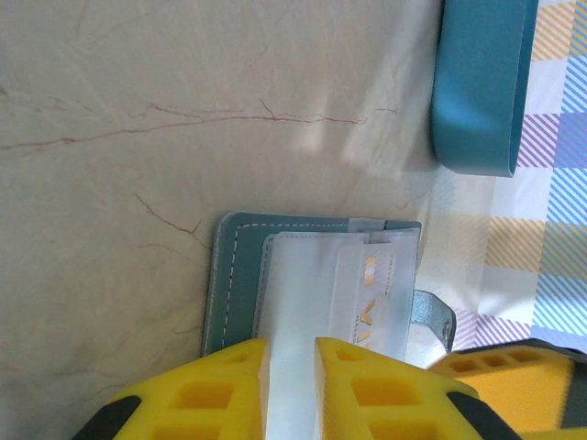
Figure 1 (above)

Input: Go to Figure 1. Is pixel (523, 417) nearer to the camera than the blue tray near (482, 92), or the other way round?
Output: Pixel (523, 417), it seems.
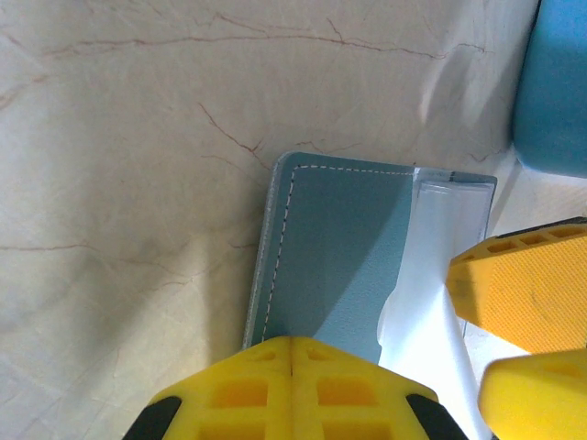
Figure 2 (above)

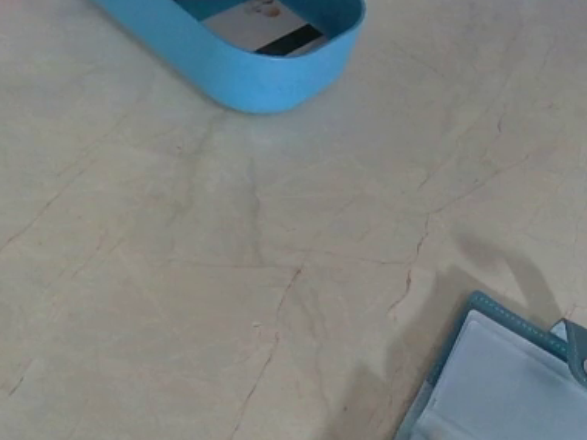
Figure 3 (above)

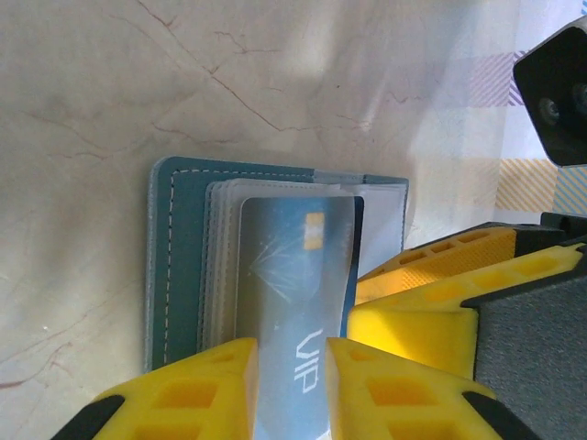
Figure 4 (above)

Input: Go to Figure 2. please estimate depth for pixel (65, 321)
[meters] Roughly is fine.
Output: Its depth is about 0.06m.
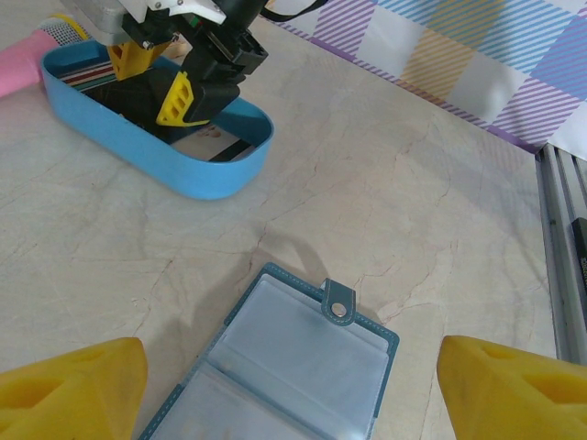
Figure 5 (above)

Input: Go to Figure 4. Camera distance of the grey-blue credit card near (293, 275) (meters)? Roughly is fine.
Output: Looks like 0.11m.
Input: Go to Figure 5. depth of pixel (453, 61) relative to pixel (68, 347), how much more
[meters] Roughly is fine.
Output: 0.40m more distance.
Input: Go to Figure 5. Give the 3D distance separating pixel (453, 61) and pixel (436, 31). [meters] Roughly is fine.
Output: About 0.06m apart.
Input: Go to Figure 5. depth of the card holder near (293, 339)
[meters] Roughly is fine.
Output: Looks like 0.21m.
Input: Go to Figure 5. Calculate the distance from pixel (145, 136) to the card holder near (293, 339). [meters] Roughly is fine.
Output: The distance is about 0.17m.
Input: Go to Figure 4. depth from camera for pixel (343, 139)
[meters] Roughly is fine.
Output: Roughly 0.15m.
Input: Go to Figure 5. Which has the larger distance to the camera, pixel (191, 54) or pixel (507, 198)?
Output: Pixel (507, 198) lies farther out.
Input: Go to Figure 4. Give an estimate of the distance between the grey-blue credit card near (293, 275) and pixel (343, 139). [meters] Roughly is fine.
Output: Close to 0.07m.
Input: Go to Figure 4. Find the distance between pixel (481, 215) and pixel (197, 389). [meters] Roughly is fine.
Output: They're about 0.48m apart.
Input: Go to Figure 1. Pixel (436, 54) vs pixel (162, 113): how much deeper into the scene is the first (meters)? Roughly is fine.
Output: It's 0.14m deeper.
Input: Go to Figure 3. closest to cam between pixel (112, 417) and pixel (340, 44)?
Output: Pixel (112, 417), it seems.
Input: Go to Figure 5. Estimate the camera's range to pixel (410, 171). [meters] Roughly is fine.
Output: Approximately 0.40m.
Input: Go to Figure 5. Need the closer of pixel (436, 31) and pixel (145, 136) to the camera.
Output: Pixel (145, 136) is the nearer one.
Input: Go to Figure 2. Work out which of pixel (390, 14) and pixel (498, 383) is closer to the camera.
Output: I'd say pixel (498, 383).
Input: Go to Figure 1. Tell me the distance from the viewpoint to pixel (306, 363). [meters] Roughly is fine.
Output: 0.11m or so.
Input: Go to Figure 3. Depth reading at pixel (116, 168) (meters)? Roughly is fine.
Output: Estimated at 0.29m.
